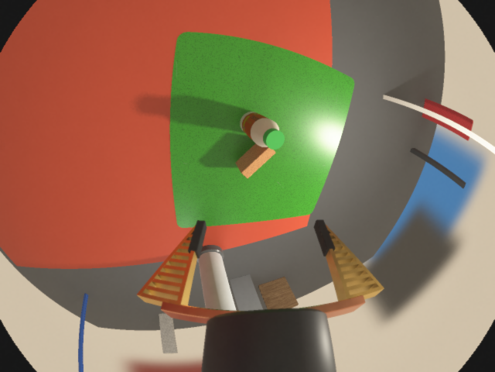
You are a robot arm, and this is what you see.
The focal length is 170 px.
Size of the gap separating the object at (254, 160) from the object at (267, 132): 18 mm
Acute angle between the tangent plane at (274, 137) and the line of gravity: 90 degrees
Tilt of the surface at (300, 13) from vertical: 90 degrees
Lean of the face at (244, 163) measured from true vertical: 1 degree
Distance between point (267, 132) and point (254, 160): 94 mm
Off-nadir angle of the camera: 37 degrees
